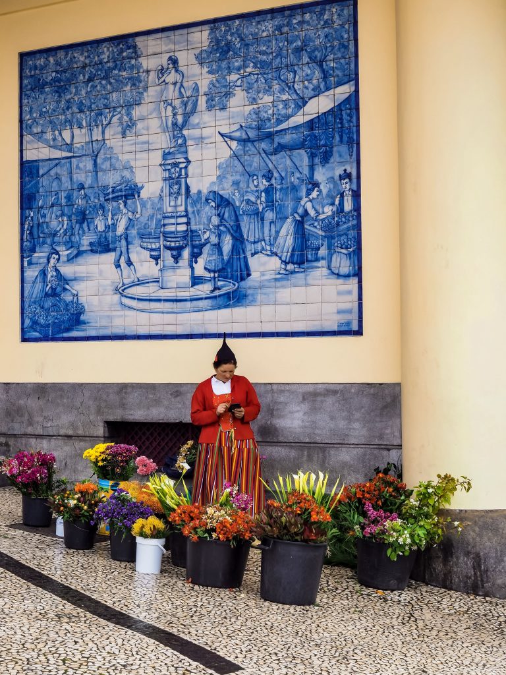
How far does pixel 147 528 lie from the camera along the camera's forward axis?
5.16 m

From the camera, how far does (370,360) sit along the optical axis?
6.80 metres

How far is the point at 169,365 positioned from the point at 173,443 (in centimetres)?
80

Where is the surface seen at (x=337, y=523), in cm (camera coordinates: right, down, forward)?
(61, 134, 555)

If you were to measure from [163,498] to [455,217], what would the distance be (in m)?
2.83

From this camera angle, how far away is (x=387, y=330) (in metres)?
6.73

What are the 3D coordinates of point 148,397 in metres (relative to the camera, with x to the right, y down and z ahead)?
(-1.03, 0.60, 7.61)

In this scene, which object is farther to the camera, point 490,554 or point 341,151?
point 341,151

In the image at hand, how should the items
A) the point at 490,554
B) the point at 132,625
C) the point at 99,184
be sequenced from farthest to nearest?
the point at 99,184 → the point at 490,554 → the point at 132,625

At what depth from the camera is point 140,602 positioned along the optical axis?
457 cm

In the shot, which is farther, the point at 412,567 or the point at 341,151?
the point at 341,151

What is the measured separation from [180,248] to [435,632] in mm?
4438

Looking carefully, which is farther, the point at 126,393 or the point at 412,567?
the point at 126,393

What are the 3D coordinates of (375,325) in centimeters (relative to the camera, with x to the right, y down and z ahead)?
(108, -11, 677)

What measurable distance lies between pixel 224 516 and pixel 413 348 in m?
1.83

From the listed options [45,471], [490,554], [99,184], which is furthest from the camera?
[99,184]

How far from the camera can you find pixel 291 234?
7.08 metres

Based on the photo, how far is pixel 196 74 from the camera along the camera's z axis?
24.7 ft

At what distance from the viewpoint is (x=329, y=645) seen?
13.1 ft

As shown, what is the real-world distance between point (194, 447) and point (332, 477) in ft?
4.31

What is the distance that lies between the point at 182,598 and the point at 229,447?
1.49m

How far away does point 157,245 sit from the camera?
24.9 feet

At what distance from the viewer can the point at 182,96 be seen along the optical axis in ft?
24.8
